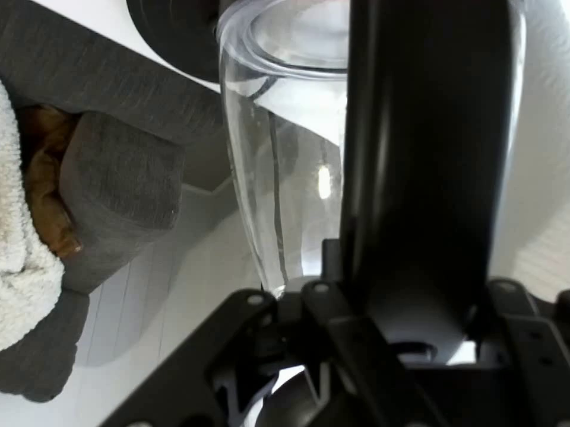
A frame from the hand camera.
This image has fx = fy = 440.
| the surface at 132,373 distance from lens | 1568 mm |
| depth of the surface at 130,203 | 947 mm |
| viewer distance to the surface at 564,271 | 222 mm |
